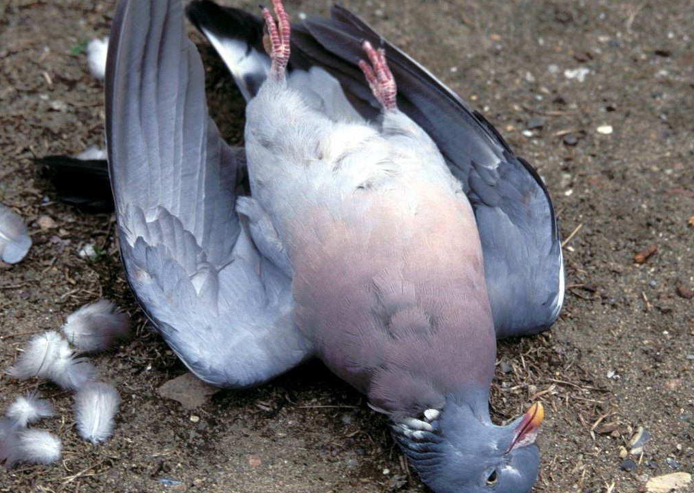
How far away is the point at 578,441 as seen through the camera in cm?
330

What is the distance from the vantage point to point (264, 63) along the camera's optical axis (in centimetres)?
410

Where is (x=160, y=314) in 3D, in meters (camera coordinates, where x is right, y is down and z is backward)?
(-0.69, 0.25, -3.23)

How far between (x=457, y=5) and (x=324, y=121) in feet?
5.27

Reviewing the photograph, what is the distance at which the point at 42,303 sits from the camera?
12.1 ft

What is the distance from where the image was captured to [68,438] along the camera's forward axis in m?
3.24

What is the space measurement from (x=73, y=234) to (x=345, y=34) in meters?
1.52

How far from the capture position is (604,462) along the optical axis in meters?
3.26

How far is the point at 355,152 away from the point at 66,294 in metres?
1.37

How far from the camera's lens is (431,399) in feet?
9.82

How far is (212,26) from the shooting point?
4.18m

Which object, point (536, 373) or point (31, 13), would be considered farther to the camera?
point (31, 13)

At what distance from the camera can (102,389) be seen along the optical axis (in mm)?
3359

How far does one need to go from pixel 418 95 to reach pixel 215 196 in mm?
994

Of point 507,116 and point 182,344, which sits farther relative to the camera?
point 507,116

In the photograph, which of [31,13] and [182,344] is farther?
[31,13]

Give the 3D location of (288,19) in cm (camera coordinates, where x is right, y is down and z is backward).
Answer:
(-27, -106, -404)

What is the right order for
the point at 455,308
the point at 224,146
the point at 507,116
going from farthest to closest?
the point at 507,116
the point at 224,146
the point at 455,308

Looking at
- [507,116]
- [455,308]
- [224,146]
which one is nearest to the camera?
[455,308]

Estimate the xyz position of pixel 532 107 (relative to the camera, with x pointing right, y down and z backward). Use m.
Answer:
(0.97, -0.72, -4.47)

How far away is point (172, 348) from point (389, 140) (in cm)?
124

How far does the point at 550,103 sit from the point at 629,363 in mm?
1542

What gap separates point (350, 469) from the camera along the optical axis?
3200 mm
